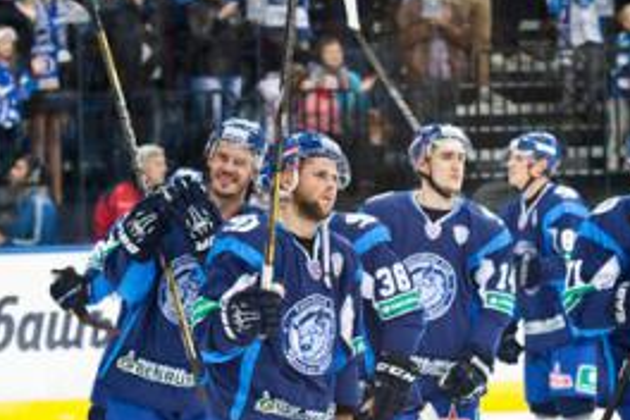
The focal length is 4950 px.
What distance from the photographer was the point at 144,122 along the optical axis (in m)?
24.2

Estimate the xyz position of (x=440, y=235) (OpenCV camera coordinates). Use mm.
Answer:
(410, 82, 16224)

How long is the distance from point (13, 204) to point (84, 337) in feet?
2.80

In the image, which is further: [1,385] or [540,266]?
[1,385]

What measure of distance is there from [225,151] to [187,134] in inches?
404

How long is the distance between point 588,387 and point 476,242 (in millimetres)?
2294

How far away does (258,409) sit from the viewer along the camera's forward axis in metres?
12.9

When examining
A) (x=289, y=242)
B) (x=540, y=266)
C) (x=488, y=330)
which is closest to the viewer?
(x=289, y=242)

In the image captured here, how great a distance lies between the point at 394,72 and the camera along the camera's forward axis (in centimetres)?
2504

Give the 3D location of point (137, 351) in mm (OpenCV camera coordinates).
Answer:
(-519, 414, 14441)

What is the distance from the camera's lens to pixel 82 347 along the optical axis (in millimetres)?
24711

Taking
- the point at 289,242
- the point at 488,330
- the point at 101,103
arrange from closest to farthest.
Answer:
the point at 289,242 → the point at 488,330 → the point at 101,103

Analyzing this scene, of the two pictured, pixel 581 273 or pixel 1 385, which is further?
pixel 1 385

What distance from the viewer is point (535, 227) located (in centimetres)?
1974

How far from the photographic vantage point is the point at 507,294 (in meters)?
16.0

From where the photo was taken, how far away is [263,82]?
24.9 metres

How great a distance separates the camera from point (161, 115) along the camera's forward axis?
79.5 ft

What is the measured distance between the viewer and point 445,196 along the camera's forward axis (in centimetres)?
1629

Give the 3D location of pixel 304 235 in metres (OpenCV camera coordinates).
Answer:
(-0.03, 0.07, 13.19)

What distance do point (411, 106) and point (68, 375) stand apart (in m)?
2.22

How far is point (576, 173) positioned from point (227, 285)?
12.9 meters

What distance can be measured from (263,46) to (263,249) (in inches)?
486

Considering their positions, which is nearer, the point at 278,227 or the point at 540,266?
the point at 278,227
